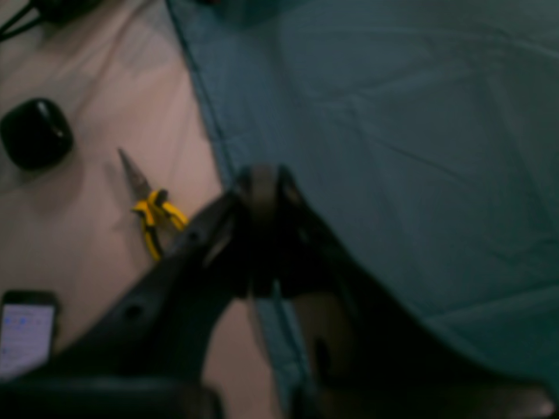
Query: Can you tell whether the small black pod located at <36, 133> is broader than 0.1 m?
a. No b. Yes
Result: a
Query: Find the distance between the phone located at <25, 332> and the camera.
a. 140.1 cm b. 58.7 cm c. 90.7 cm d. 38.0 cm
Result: d
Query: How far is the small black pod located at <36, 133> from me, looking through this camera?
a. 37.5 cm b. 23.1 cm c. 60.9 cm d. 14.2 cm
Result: a
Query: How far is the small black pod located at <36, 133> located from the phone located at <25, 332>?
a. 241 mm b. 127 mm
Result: a
